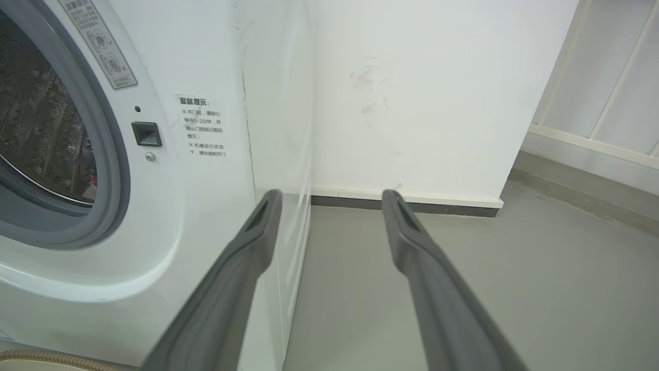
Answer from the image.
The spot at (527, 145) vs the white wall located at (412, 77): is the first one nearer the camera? No
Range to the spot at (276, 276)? It's roughly 0.346 m from the lens.
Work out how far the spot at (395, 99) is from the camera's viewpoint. 0.769 m.
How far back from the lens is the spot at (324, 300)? 0.618 m or so.
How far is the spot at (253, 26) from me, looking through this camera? Maybe 0.192 m.
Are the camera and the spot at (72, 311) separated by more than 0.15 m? Yes
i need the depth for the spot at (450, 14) 0.656 m.
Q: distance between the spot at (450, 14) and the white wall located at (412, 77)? roughly 0.175 m
